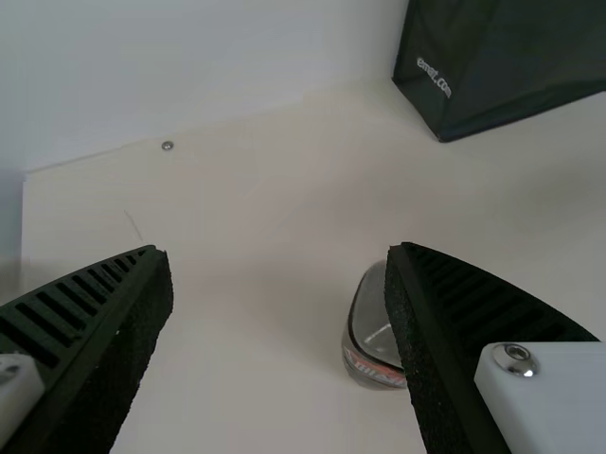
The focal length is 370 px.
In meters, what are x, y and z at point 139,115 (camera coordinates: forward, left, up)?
(0.429, 0.191, 0.123)

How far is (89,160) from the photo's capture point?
44.5 cm

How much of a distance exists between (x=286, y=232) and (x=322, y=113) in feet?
0.591

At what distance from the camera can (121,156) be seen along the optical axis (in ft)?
1.467

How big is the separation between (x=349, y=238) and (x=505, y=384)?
1.069 feet

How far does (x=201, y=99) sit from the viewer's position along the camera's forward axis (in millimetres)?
442

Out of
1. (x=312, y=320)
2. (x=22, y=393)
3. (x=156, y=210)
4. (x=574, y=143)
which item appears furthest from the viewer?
(x=574, y=143)

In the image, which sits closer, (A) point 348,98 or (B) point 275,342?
(B) point 275,342

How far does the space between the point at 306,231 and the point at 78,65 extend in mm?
281

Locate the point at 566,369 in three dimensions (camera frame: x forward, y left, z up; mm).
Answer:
(64, -46, -26)

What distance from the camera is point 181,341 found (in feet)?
1.099

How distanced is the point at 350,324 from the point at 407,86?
0.367 metres

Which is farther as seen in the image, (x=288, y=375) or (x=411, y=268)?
(x=288, y=375)

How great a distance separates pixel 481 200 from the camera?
1.344ft

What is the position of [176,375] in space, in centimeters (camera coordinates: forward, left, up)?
(32.1, 11.0, -13.4)

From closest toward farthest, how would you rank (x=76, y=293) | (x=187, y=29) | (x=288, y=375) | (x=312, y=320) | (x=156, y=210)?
(x=76, y=293) < (x=288, y=375) < (x=312, y=320) < (x=187, y=29) < (x=156, y=210)

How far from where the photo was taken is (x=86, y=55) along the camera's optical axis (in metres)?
0.357

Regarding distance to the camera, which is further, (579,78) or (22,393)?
(579,78)

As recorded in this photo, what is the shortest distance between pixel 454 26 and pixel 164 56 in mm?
302

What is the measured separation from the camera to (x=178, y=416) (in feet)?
0.997

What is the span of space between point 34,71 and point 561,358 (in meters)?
0.452

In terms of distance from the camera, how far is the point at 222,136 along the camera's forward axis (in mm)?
462

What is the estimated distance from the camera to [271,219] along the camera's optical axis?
0.400 m
